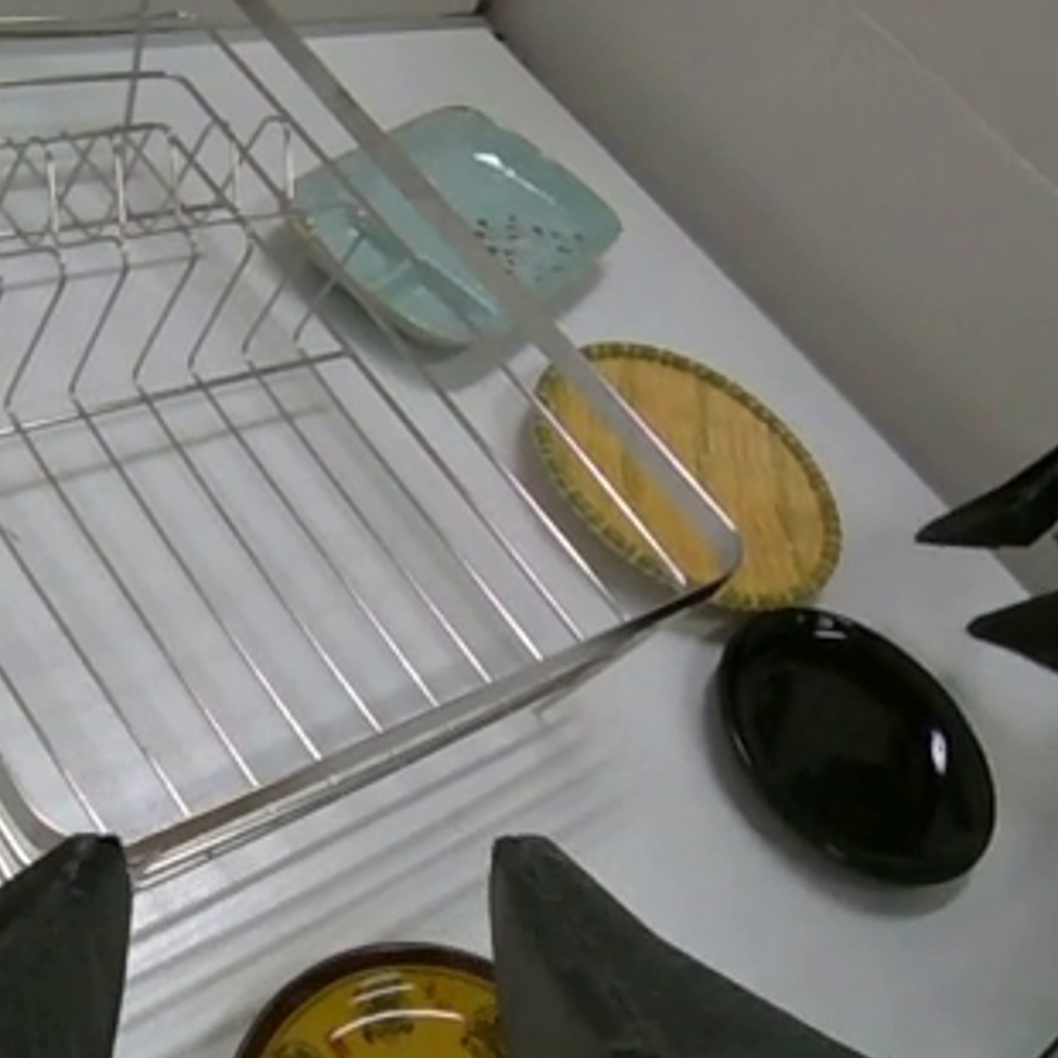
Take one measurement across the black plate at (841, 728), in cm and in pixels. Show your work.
Actual size: about 14.7 cm
Edge pixels: (740, 631), (972, 863)
Size in the image = sqrt((972 - 740)^2 + (863 - 631)^2) = 328 px
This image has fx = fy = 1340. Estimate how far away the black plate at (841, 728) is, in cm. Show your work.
Depth = focal length * actual size / size in the image = 1340 * 14.7 / 328 = 60.1 cm
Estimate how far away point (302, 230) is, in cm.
68.7
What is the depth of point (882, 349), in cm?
83.7
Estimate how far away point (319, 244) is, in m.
0.678
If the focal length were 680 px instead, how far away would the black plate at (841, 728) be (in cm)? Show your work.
Depth = focal length * actual size / size in the image = 680 * 14.7 / 328 = 30.5 cm
